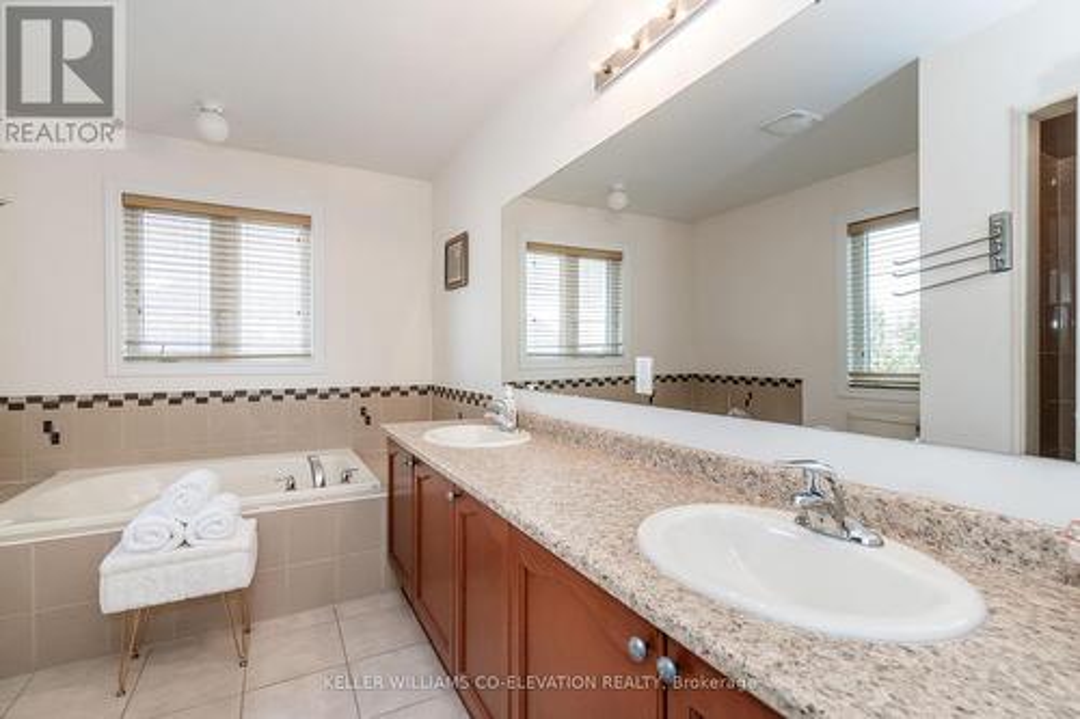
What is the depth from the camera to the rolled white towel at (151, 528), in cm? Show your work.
Edge pixels: (120, 537), (184, 537)
Real size across the line of sight ≈ 21.9 cm
Size in the image = 184 - 120 = 64 px
Focal length ≈ 480 px
Depth = focal length × real size / size in the image = 480 × 21.9 / 64 = 164.2 cm
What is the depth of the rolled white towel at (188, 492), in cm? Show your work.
Edge pixels: (167, 513), (214, 471)
Real size across the line of sight ≈ 23.8 cm
Size in the image = √((214 - 167)² + (513 - 471)²) = 63 px
Depth = focal length × real size / size in the image = 480 × 23.8 / 63 = 181.3 cm
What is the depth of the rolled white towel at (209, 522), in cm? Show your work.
Edge pixels: (186, 522), (240, 522)
Real size across the line of sight ≈ 19.4 cm
Size in the image = 240 - 186 = 54 px
Depth = focal length × real size / size in the image = 480 × 19.4 / 54 = 172.4 cm
